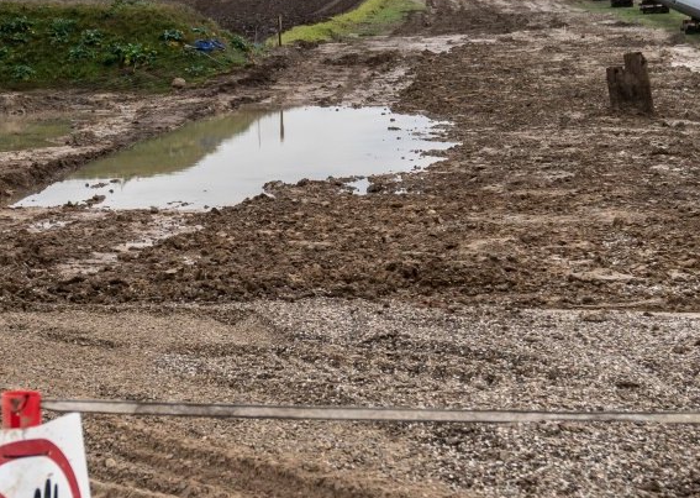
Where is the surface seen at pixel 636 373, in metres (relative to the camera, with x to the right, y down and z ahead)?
(1.99, 0.87, 7.64)

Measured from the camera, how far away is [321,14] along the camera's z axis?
48.7 m

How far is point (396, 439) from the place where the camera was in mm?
6473

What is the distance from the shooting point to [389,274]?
33.4 feet

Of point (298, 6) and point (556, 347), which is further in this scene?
point (298, 6)

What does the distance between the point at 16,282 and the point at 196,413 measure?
609 cm

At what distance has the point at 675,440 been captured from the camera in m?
6.50

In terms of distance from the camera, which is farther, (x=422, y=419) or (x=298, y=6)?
(x=298, y=6)

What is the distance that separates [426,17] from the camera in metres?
46.5

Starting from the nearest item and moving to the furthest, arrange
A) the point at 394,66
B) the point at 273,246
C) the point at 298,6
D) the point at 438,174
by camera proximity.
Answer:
the point at 273,246
the point at 438,174
the point at 394,66
the point at 298,6

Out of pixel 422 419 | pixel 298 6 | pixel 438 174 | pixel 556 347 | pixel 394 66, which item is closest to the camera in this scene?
pixel 422 419

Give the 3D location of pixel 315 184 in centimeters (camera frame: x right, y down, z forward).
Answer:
(-49, -89, 1544)

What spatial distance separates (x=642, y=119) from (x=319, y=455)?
1619 centimetres

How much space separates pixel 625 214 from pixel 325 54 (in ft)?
74.7

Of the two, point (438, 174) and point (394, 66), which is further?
point (394, 66)

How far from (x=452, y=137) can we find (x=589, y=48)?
605 inches

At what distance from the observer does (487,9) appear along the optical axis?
163 feet

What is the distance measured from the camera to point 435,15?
47471mm

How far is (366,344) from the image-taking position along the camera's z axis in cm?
829

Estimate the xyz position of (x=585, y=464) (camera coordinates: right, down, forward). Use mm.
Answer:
(1332, 1216, 6159)

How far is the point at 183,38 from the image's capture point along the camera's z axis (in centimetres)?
3122

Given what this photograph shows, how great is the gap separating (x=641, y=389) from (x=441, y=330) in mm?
1821

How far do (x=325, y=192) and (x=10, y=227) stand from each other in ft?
13.8
